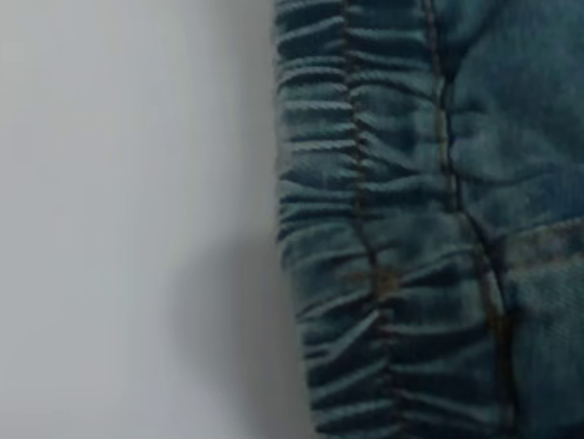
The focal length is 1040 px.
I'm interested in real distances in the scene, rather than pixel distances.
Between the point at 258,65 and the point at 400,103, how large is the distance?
4.3 cm

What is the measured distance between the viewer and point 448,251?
0.794 ft

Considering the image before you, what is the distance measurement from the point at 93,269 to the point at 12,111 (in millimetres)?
53

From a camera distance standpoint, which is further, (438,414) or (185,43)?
(185,43)

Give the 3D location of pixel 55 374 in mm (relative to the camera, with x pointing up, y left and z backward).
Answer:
(-38, 57, -248)

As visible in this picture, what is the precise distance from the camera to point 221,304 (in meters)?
0.256

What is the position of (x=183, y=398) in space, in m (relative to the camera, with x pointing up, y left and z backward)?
(-0.043, 0.026, -0.246)

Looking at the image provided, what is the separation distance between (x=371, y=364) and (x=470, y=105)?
7.8 centimetres

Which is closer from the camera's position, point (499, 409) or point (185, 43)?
point (499, 409)

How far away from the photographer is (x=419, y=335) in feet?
0.772

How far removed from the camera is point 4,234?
0.265 m

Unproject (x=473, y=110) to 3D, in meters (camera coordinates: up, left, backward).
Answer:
(0.028, -0.047, -0.271)

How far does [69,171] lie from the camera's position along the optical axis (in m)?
0.273

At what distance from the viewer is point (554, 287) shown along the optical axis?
23.6 cm

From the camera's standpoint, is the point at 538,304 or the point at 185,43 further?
the point at 185,43

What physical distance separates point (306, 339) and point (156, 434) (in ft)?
0.138

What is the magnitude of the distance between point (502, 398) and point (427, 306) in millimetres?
26

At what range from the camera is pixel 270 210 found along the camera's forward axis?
268 millimetres

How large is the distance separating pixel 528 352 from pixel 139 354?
91mm

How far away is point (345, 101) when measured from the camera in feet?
0.885

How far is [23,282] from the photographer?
10.21 inches
